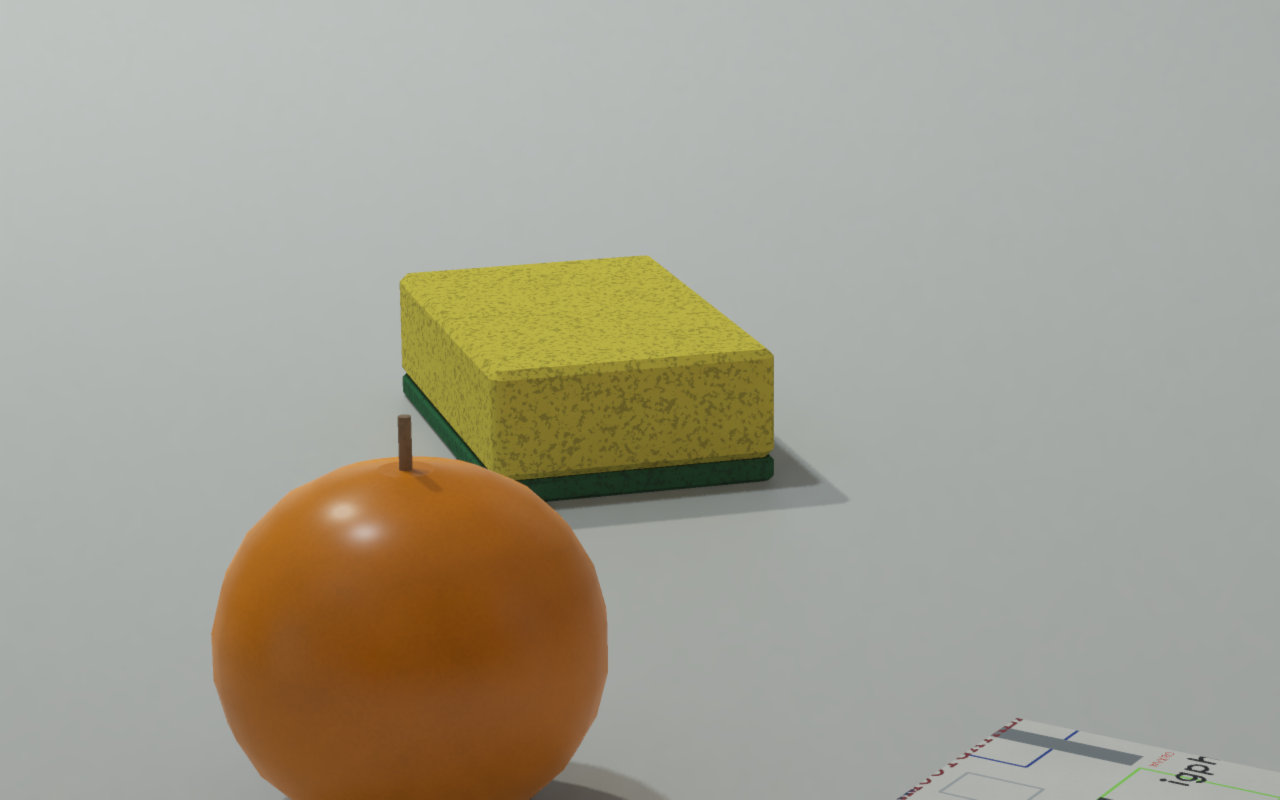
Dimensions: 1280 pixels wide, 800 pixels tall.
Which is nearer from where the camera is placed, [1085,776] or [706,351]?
[1085,776]

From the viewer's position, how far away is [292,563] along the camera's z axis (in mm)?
607

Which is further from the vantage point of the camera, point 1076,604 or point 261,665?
point 1076,604

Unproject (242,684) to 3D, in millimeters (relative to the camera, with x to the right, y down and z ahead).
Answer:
(-72, 51, 611)

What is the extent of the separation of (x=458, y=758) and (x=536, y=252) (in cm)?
50.4

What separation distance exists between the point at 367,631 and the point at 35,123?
0.76m

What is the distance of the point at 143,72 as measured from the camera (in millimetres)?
1425

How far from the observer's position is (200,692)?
70.7cm

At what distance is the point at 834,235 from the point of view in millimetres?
1113

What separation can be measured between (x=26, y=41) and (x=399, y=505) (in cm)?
94.1

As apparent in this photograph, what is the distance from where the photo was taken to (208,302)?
1034 millimetres

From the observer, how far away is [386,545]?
23.72 inches

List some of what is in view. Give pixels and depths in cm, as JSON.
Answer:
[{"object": "sponge", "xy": [587, 377], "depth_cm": 82.7}]

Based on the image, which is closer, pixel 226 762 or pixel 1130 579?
pixel 226 762

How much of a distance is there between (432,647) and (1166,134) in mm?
728

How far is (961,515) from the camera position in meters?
0.82

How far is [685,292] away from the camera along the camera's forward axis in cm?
89.7

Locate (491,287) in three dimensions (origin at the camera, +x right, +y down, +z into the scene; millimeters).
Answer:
(-40, -30, 905)
